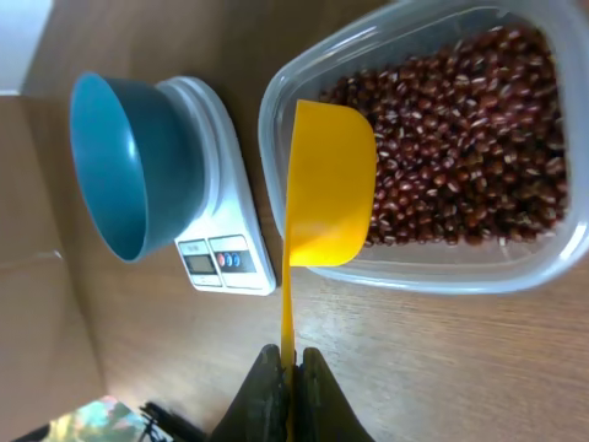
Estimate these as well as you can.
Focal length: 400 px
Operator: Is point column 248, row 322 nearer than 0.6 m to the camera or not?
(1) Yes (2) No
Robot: 1
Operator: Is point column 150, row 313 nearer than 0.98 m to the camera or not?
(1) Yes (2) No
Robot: 1
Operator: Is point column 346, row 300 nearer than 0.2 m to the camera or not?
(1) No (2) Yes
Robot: 1
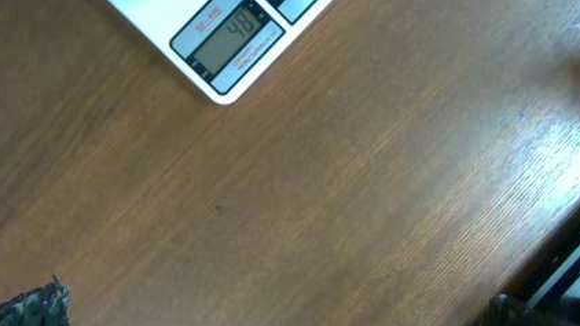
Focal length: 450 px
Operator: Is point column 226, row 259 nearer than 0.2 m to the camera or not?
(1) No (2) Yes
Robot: 1
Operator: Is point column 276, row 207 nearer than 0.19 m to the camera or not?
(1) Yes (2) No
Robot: 2
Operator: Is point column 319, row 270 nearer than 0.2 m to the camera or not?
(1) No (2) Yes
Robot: 1
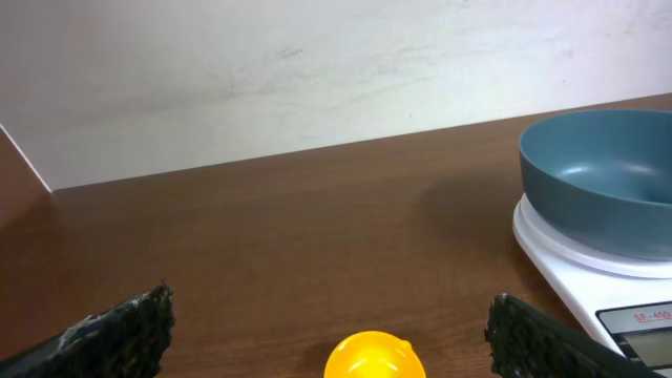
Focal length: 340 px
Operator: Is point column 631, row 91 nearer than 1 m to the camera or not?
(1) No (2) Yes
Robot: 2
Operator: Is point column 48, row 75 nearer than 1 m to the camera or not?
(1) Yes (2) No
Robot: 1
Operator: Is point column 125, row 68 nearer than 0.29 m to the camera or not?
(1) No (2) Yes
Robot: 1
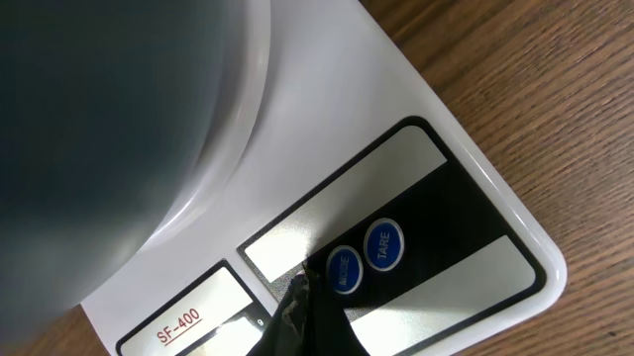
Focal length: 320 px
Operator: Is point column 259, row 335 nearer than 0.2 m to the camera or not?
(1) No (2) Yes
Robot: 2
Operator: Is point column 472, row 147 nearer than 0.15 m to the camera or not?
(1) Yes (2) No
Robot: 1
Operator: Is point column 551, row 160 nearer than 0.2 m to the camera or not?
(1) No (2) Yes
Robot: 2
